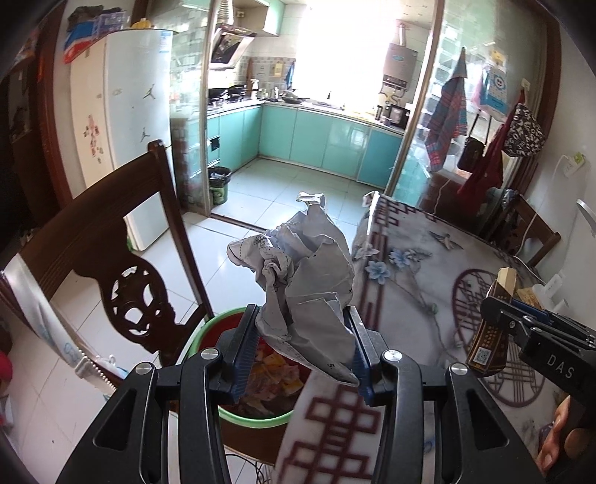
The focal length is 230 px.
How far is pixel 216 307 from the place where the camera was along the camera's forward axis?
1185 mm

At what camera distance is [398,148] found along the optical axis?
215.2 centimetres

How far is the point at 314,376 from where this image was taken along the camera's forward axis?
310 mm

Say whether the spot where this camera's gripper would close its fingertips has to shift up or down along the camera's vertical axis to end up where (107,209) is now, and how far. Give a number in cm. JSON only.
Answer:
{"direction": "up", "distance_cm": 10.6}

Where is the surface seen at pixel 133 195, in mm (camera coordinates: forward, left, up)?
(336, 306, 104)

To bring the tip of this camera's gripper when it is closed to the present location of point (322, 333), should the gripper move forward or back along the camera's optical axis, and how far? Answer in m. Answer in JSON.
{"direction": "back", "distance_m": 0.042}

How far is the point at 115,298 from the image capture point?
32.0cm

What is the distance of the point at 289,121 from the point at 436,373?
2.818 metres

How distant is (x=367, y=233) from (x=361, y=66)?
9.126ft

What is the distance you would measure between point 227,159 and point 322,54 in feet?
6.230

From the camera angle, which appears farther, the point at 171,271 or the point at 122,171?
the point at 171,271

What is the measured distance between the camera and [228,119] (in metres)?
1.844

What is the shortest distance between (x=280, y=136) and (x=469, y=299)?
2679 millimetres

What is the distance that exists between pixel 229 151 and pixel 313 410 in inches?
92.77

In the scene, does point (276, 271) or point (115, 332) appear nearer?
point (276, 271)

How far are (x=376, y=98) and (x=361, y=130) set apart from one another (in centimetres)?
65.8

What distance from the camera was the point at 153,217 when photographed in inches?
54.20

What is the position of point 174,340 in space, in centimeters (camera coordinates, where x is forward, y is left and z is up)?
(50.0, 32.1, -22.9)

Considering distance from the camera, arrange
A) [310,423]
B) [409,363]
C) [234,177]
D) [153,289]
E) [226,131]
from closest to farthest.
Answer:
1. [409,363]
2. [310,423]
3. [153,289]
4. [226,131]
5. [234,177]

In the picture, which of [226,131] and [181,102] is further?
[226,131]

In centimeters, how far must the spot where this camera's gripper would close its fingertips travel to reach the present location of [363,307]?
29.8

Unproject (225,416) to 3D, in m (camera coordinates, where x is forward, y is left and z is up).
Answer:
(0.285, 0.117, -0.264)

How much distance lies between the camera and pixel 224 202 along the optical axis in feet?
6.329

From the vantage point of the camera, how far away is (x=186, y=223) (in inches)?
65.56

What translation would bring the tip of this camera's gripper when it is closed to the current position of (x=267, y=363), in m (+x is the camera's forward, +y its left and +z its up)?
(0.385, 0.077, -0.242)

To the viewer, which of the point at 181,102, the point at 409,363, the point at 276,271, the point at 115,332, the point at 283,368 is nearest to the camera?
the point at 409,363

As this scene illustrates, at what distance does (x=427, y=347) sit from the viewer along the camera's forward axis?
0.343m
